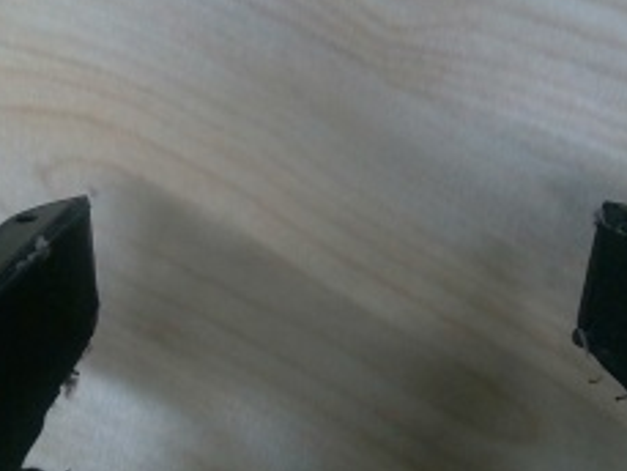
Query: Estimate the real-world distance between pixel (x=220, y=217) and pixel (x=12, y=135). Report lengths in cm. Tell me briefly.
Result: As the crow flies, pixel (x=220, y=217) to pixel (x=12, y=135) is 4.3 centimeters.
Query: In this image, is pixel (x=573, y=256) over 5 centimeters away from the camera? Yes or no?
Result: Yes.
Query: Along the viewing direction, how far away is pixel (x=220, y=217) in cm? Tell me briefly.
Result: Looking through the camera, pixel (x=220, y=217) is about 11.3 centimeters away.
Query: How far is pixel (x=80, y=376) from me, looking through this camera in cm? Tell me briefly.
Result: Pixel (x=80, y=376) is at a depth of 11.0 centimeters.
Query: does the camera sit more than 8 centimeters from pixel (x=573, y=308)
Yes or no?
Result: Yes.
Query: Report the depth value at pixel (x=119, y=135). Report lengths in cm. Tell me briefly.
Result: Looking through the camera, pixel (x=119, y=135) is about 11.1 centimeters away.
